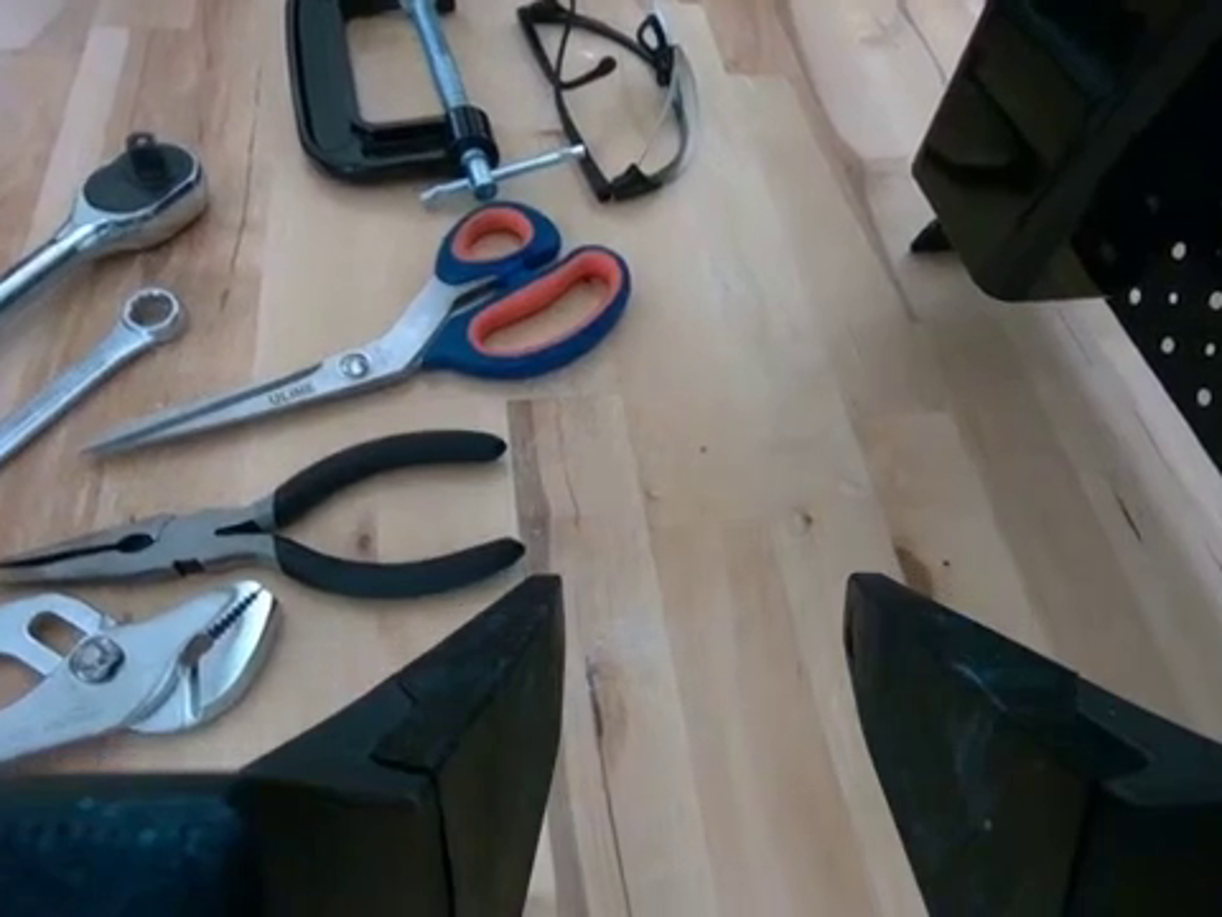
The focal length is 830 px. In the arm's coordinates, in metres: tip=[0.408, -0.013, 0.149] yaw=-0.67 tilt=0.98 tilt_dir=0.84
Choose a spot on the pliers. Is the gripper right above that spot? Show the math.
Pliers: pixel (164, 546)
Where the gripper would land: (615, 833)
Offset right in the image: about -0.140 m
Offset up in the image: about 0.074 m
Image right, in the arm's axes = (cos(yaw), sin(yaw)) = (cos(-0.67), sin(-0.67)) = (0.784, -0.621)
Image up, in the arm's axes = (-sin(yaw), cos(yaw)) = (0.621, 0.784)
Move = offset right * image right + offset up * image up = -0.140 * (0.784, -0.621) + 0.074 * (0.621, 0.784) = (-0.064, 0.145) m
Goal = tip + move = (0.408, -0.013) + (-0.064, 0.145) = (0.344, 0.132) m
Distance to move = sqrt((-0.064)^2 + 0.145^2) = 0.158 m
Lined up (within 0.02 m)? 0.158 >= 0.02, so no
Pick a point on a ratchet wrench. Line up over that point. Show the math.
Ratchet wrench: pixel (143, 199)
Where the gripper would land: (615, 833)
Offset right in the image: about -0.185 m
Offset up in the image: about 0.211 m
Image right, in the arm's axes = (cos(yaw), sin(yaw)) = (cos(-0.67), sin(-0.67)) = (0.784, -0.621)
Image up, in the arm's axes = (-sin(yaw), cos(yaw)) = (0.621, 0.784)
Move = offset right * image right + offset up * image up = -0.185 * (0.784, -0.621) + 0.211 * (0.621, 0.784) = (-0.014, 0.280) m
Goal = tip + move = (0.408, -0.013) + (-0.014, 0.280) = (0.394, 0.267) m
Distance to move = sqrt((-0.014)^2 + 0.280^2) = 0.280 m
Lined up before the move (within 0.02 m)? 0.280 >= 0.02, so no
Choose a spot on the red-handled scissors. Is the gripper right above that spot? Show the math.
Red-handled scissors: pixel (482, 294)
Where the gripper would land: (615, 833)
Offset right in the image: about -0.056 m
Offset up in the image: about 0.190 m
Image right, in the arm's axes = (cos(yaw), sin(yaw)) = (cos(-0.67), sin(-0.67)) = (0.784, -0.621)
Image up, in the arm's axes = (-sin(yaw), cos(yaw)) = (0.621, 0.784)
Move = offset right * image right + offset up * image up = -0.056 * (0.784, -0.621) + 0.190 * (0.621, 0.784) = (0.074, 0.184) m
Goal = tip + move = (0.408, -0.013) + (0.074, 0.184) = (0.482, 0.171) m
Distance to move = sqrt(0.074^2 + 0.184^2) = 0.198 m
Lined up (within 0.02 m)? 0.198 >= 0.02, so no
